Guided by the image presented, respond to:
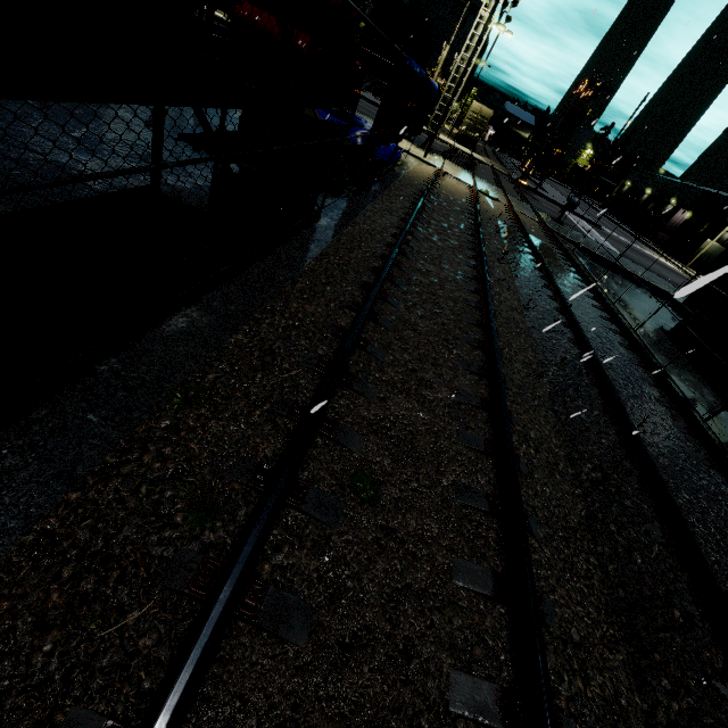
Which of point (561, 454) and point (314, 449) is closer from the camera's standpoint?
point (314, 449)

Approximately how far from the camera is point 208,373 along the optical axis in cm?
347

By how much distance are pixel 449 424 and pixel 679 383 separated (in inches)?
349

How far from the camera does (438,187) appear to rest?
15.3 metres

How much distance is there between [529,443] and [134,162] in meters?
7.59

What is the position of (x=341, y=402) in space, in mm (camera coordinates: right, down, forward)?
(-229, 393, 3752)

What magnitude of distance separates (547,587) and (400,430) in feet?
6.03

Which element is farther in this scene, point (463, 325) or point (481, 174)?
point (481, 174)

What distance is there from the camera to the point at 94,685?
172 centimetres

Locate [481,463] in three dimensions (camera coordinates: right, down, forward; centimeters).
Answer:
(127, 107, 393)

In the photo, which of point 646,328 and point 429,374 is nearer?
point 429,374

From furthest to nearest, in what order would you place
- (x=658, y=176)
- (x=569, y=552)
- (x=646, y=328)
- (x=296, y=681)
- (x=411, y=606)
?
(x=658, y=176)
(x=646, y=328)
(x=569, y=552)
(x=411, y=606)
(x=296, y=681)

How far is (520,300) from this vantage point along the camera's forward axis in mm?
8977

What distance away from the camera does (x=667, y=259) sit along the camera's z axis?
4350cm

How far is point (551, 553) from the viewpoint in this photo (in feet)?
11.3

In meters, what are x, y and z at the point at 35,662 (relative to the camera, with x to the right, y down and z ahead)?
(-1.56, 1.42, 1.73)

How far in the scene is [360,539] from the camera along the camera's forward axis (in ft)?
9.11

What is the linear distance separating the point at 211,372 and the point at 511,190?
31.4 m

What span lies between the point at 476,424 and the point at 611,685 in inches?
95.3

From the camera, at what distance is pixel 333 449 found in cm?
328

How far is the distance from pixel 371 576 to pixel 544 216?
85.3 ft

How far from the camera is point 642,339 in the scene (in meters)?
10.8

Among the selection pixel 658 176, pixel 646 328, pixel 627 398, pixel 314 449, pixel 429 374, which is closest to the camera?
pixel 314 449
